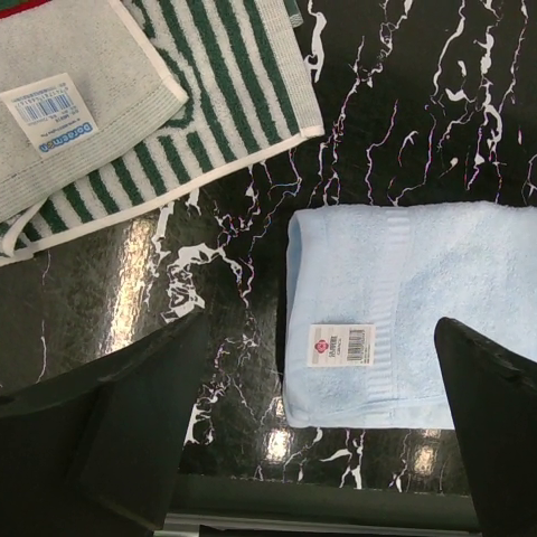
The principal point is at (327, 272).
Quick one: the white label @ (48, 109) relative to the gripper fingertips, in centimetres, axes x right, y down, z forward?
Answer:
(-14.8, -10.7, 8.3)
